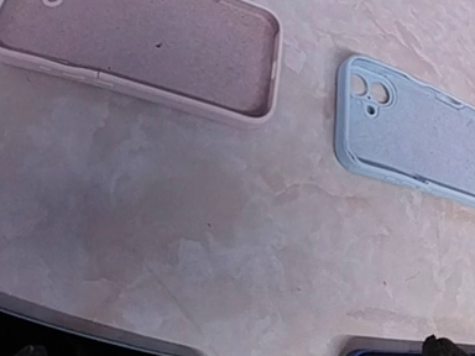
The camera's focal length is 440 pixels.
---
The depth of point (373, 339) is 221 millimeters.
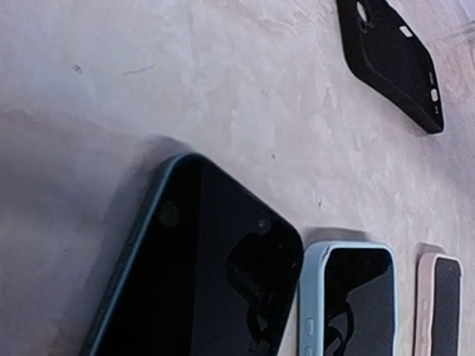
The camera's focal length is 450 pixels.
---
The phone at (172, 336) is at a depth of 127 millimeters.
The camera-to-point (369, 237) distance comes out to 238 millimeters.
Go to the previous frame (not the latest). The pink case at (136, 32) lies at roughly 211 millimeters from the camera.
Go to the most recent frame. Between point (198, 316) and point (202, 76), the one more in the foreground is point (198, 316).
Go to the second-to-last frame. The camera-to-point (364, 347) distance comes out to 218 millimeters.
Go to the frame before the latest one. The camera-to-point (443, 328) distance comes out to 242 millimeters.
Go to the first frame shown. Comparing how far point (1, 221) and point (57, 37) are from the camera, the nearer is point (1, 221).
